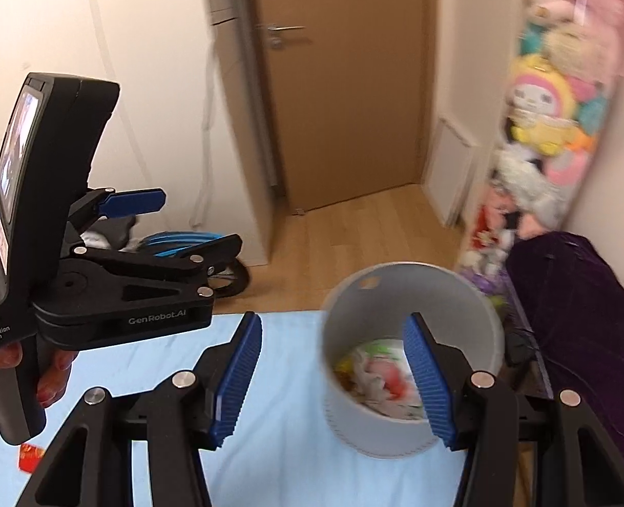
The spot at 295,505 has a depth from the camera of 16.7 in.
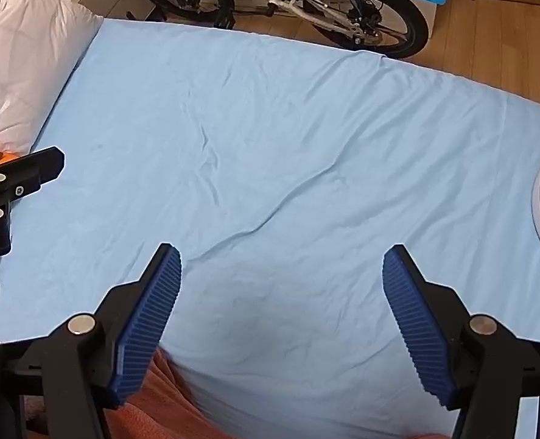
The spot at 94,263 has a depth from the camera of 27.9 in.
